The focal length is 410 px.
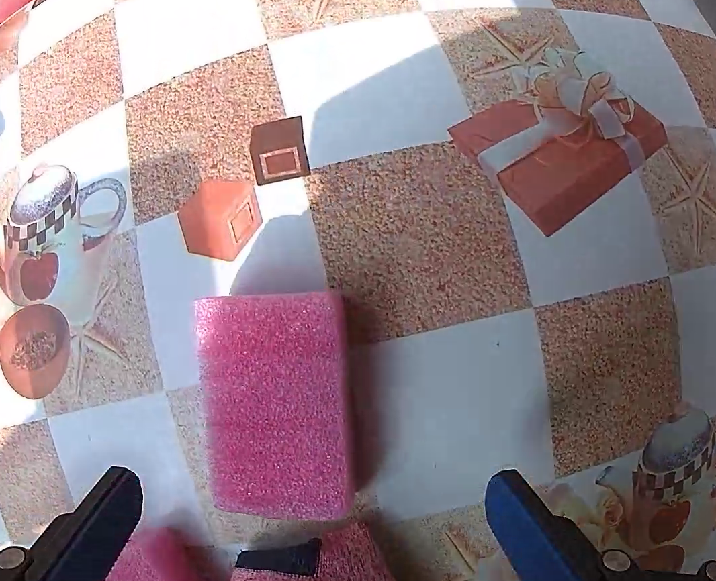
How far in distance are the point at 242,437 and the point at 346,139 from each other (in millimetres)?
111

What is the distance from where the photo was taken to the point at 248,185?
0.487 feet

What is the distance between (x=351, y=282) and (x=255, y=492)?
78 mm

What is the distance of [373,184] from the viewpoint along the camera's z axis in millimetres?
146

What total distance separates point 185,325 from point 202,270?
2.2 cm

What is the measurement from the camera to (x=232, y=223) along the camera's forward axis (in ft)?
0.484

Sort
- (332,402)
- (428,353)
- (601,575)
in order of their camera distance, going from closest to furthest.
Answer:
(601,575)
(332,402)
(428,353)

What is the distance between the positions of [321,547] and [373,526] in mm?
27

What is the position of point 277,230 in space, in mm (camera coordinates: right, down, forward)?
(-28, -22, 146)

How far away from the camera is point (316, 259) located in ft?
0.475

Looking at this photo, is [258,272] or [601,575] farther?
[258,272]

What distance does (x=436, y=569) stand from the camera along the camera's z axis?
133mm

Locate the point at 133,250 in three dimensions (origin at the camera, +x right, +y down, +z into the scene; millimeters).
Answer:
(-89, -19, 149)

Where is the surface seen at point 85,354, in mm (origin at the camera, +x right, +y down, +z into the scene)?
(-114, 24, 146)

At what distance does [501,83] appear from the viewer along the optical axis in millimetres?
148

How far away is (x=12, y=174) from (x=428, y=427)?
0.773 ft

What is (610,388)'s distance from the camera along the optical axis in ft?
0.447

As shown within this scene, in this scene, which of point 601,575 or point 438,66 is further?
point 438,66

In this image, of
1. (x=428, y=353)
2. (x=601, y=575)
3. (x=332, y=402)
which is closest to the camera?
(x=601, y=575)

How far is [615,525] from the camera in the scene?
131mm

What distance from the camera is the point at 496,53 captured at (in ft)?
0.488

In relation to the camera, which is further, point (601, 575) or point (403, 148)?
point (403, 148)

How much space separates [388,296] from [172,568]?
5.19 inches
